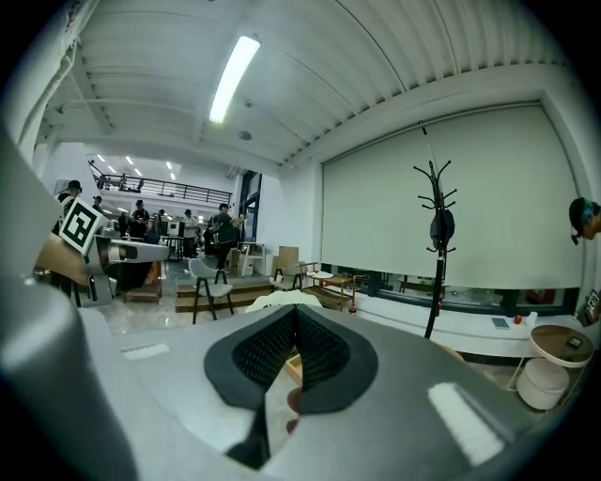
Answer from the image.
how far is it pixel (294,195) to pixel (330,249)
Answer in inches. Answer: 48.4 inches
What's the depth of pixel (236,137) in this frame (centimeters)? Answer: 207.3 centimeters
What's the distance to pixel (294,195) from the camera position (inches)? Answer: 105.7 inches
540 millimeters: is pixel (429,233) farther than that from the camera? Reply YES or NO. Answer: YES
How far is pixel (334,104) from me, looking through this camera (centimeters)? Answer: 144.9 centimeters
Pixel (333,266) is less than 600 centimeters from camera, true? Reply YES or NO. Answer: YES
